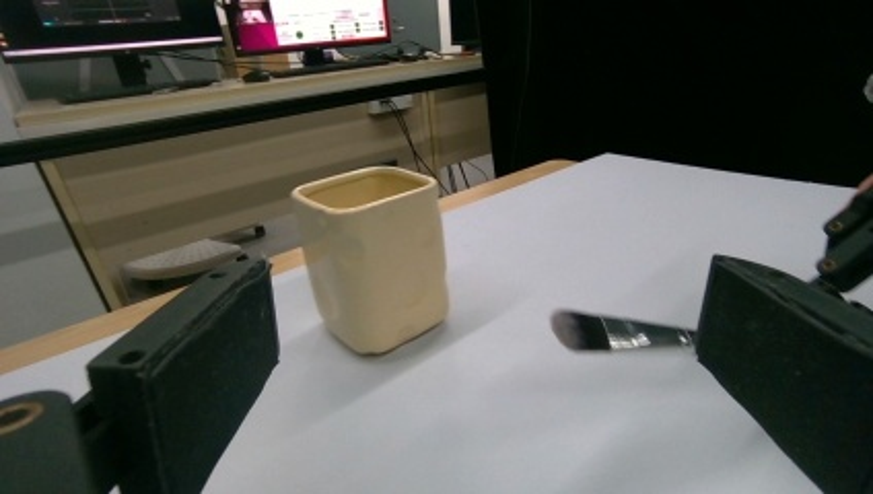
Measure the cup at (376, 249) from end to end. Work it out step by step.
Actual size ≈ 13.3 cm
Opposite edges: (359, 169), (397, 344)
Apparent size = sqrt((397 - 359)^2 + (344 - 169)^2) = 179 px
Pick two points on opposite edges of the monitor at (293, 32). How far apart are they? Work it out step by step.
Actual size ≈ 60.7 cm
Opposite edges: (231, 32), (390, 32)
Apparent size = 390 - 231 = 159 px
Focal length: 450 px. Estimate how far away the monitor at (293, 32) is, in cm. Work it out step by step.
Depth = focal length * actual size / apparent size = 450 * 60.7 / 159 = 171.8 cm
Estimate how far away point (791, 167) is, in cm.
101.9
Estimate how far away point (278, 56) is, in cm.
176.1
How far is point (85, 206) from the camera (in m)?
1.181
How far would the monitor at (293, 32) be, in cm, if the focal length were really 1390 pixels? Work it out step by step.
Depth = focal length * actual size / apparent size = 1390 * 60.7 / 159 = 530.6 cm
